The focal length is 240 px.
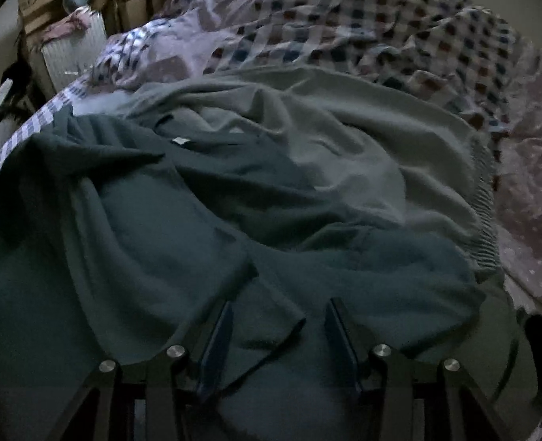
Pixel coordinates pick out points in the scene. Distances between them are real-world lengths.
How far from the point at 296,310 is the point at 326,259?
0.161ft

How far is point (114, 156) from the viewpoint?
192 millimetres

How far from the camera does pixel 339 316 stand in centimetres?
9.4

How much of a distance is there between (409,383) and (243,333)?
0.080 m

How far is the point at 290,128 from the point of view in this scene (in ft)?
0.881

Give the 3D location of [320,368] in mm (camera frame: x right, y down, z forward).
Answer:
(22, 66, 93)

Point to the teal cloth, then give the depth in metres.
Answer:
[273,322], 0.110 metres

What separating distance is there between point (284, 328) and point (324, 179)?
0.572ft

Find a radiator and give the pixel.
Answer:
(71, 42)

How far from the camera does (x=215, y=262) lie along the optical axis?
0.472ft

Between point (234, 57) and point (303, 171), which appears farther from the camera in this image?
point (234, 57)

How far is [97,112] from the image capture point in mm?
365

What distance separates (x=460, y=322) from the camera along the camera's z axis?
87 mm

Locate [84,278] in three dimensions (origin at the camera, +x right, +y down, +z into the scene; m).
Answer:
(-0.139, 0.039, 0.138)

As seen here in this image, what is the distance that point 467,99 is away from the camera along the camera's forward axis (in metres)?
0.266

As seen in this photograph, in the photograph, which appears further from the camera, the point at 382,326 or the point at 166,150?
the point at 166,150

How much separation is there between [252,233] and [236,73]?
0.294 m

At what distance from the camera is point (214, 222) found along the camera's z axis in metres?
0.172

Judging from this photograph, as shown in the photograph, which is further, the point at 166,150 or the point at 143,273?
the point at 166,150
